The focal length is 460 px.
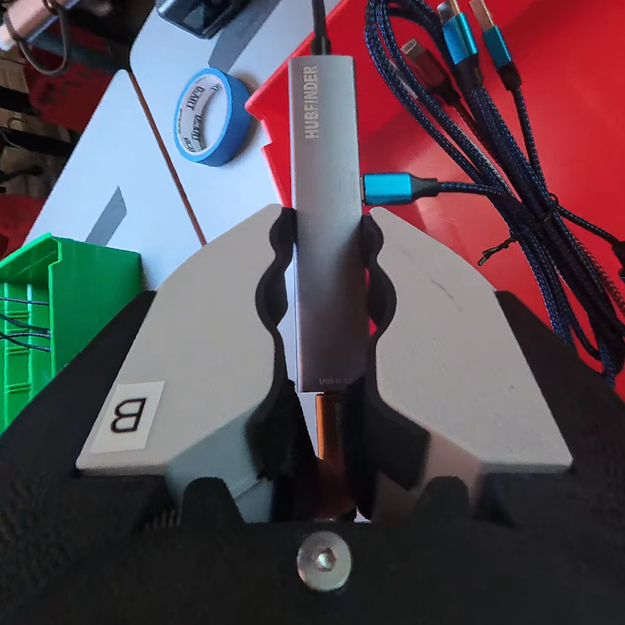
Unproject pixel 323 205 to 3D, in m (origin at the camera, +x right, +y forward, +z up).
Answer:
(0.003, 0.131, 0.033)

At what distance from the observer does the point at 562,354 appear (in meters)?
0.079

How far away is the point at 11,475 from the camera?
67 millimetres

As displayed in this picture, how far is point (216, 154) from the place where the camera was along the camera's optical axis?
0.428 metres

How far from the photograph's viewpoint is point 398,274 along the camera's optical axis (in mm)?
97

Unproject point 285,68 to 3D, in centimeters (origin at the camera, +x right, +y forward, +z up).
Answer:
(-1.6, 25.8, 14.9)

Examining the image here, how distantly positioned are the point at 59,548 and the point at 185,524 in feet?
0.047

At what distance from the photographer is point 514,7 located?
0.255 meters

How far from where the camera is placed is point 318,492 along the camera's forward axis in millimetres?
120

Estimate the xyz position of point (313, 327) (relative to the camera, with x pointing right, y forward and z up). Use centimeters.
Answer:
(0.1, 13.1, -0.3)

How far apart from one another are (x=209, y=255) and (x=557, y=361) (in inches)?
2.89

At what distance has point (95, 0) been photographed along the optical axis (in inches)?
72.49

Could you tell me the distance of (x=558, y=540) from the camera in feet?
0.191

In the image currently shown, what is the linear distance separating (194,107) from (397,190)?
15.87 inches

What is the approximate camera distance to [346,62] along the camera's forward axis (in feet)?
0.435
